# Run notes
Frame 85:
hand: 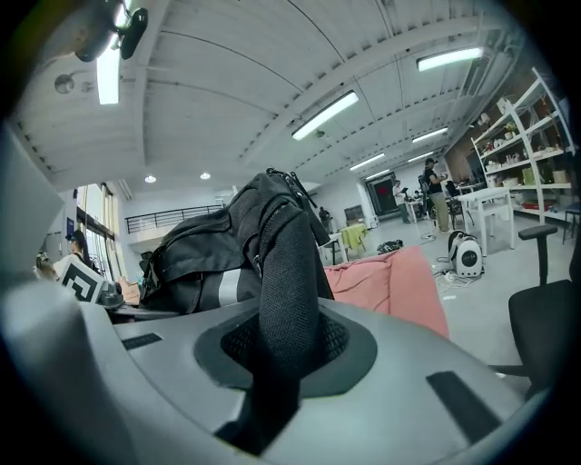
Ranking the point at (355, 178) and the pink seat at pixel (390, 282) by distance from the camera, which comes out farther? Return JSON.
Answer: {"value": "point at (355, 178)"}
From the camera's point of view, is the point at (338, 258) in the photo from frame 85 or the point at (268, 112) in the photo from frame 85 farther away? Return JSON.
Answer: {"value": "point at (338, 258) in the photo from frame 85"}
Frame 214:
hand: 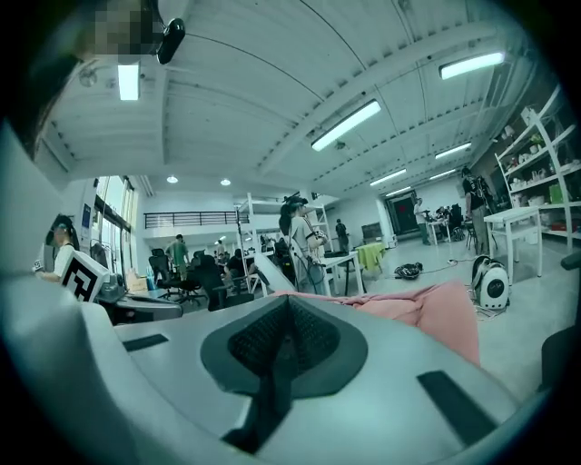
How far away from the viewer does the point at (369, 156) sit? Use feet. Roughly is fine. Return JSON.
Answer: {"value_ft": 10}
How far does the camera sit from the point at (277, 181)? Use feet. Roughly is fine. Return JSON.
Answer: {"value_ft": 11}
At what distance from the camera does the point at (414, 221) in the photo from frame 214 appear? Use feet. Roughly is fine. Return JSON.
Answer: {"value_ft": 16}
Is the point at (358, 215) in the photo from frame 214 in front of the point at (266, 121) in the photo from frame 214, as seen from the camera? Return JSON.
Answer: {"value": false}
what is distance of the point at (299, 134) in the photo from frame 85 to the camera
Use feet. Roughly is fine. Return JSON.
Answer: {"value_ft": 7}
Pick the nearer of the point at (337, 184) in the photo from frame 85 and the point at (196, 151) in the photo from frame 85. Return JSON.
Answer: {"value": "point at (196, 151) in the photo from frame 85"}
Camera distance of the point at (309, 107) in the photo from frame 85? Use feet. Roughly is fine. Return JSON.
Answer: {"value_ft": 6}
